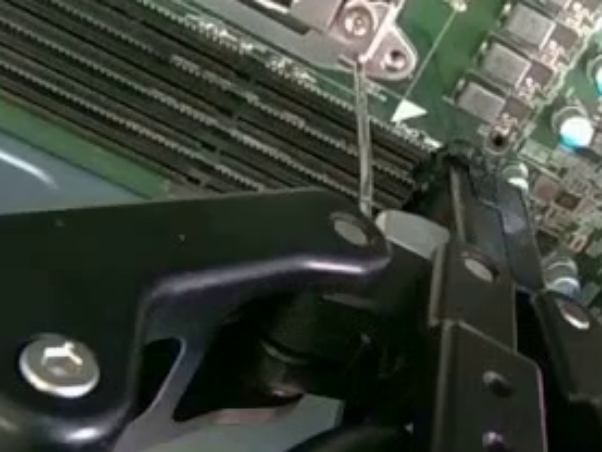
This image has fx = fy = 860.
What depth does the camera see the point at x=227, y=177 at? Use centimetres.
22.3 centimetres.
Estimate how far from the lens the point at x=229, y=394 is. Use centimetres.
11.1 centimetres.
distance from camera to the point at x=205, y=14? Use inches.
8.0 inches.
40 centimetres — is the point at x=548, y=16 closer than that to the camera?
Yep.
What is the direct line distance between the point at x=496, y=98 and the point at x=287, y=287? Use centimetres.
11.1 centimetres.
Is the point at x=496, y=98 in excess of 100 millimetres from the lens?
Yep.
